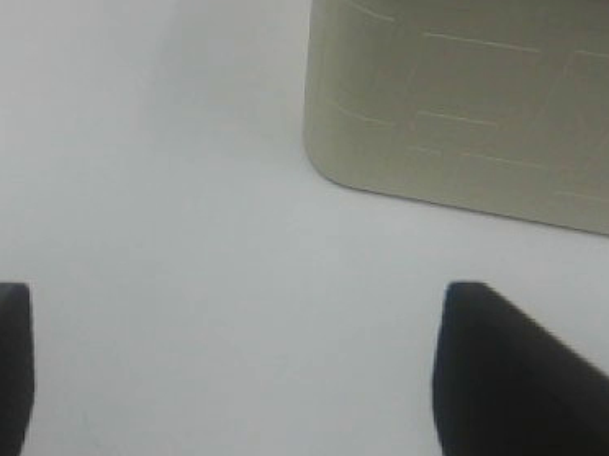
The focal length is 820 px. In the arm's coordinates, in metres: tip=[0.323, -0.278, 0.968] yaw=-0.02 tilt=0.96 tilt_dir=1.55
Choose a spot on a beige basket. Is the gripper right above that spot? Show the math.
Beige basket: at (495, 76)
Going straight down, the gripper lands: below the image
Error right in the image ≈ 0.106 m
Error up in the image ≈ 0.152 m
Image right, in the arm's axes = (cos(yaw), sin(yaw)) = (cos(-0.02), sin(-0.02)) = (1.000, -0.020)
Image up, in the arm's axes = (-sin(yaw), cos(yaw)) = (0.020, 1.000)
Move = error right * image right + error up * image up = 0.106 * (1.000, -0.020) + 0.152 * (0.020, 1.000) = (0.109, 0.150) m
New position = tip + move = (0.323, -0.278) + (0.109, 0.150) = (0.432, -0.128) m
Distance to move = sqrt(0.109^2 + 0.150^2) = 0.185 m
Lined up (within 0.02 m)? 0.185 >= 0.02, so no
